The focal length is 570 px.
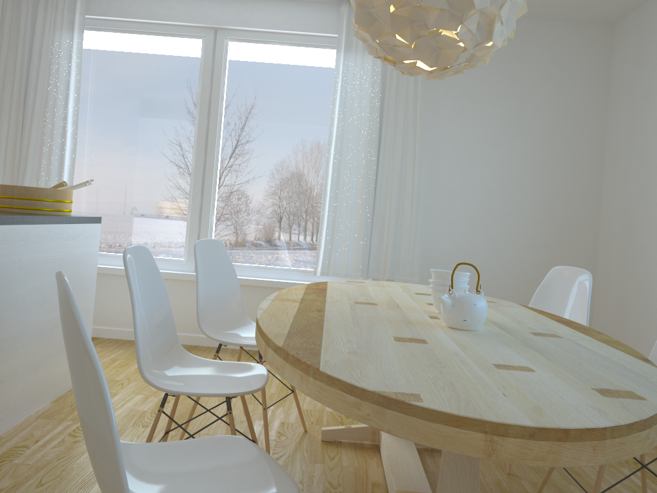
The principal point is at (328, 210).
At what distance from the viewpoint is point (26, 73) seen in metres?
4.34

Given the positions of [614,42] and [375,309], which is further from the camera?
[614,42]

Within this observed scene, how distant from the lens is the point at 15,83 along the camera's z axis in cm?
432

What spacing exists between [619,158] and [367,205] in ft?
6.08

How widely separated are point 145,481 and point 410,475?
1253 mm

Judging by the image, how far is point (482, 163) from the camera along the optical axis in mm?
4351

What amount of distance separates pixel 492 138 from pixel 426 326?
2.86 meters

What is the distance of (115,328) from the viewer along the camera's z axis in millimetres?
4356

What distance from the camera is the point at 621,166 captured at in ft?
13.4

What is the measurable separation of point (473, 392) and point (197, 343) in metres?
3.54

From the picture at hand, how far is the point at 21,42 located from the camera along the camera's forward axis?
14.2ft

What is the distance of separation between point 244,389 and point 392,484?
712 mm

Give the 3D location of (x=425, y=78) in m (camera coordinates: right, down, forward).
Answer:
(0.36, -0.49, 2.10)

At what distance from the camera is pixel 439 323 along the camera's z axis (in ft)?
6.16

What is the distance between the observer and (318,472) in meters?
2.34

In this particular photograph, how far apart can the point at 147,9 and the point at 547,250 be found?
141 inches

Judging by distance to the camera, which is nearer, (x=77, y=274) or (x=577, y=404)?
(x=577, y=404)

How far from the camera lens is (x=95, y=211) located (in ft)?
14.6

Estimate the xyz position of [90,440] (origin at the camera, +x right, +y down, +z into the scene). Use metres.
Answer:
(-0.43, 0.41, 1.02)

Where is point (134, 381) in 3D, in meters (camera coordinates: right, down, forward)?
(-1.14, 1.00, 3.34)

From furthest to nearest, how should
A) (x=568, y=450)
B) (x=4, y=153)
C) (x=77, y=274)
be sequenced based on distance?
(x=4, y=153)
(x=77, y=274)
(x=568, y=450)

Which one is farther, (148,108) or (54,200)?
(148,108)

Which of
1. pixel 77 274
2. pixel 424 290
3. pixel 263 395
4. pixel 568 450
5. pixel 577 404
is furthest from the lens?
pixel 77 274
